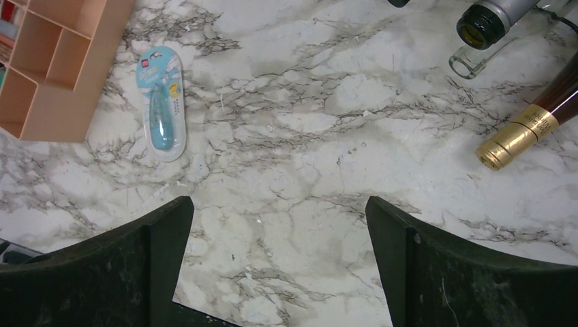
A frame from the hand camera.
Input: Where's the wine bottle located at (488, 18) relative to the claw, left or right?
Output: Right
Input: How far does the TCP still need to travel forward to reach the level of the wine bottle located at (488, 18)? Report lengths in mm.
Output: Approx. 104 mm
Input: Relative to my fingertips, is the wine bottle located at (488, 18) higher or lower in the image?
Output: Higher
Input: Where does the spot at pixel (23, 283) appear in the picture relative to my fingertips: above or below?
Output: Below
